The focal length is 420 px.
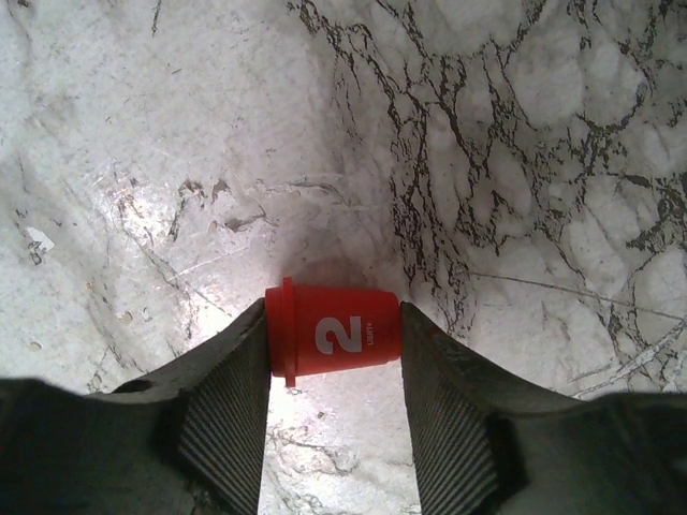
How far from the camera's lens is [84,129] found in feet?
0.478

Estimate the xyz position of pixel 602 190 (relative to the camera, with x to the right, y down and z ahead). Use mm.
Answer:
(89, -23, 142)

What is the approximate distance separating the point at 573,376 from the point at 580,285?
0.122 ft

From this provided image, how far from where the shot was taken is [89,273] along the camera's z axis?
0.526 feet

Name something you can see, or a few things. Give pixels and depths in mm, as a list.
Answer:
- single red capsule [333, 335]: 131 mm

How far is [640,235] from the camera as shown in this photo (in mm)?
146

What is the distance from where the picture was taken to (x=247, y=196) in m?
0.149

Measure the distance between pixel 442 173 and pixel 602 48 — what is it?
61 millimetres

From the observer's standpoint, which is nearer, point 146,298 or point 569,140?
point 569,140

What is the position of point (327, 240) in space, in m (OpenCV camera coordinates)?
(-0.005, -0.007, 0.152)

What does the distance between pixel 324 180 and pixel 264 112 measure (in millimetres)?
30

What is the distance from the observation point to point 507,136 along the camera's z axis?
0.139 metres

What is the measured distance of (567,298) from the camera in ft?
0.504

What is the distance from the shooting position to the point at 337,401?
0.559ft

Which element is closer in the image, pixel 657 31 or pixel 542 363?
pixel 657 31

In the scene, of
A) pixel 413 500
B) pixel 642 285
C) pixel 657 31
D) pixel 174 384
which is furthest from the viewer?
pixel 413 500

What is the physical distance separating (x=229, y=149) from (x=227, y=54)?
1.20 inches

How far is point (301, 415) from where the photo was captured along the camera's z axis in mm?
173
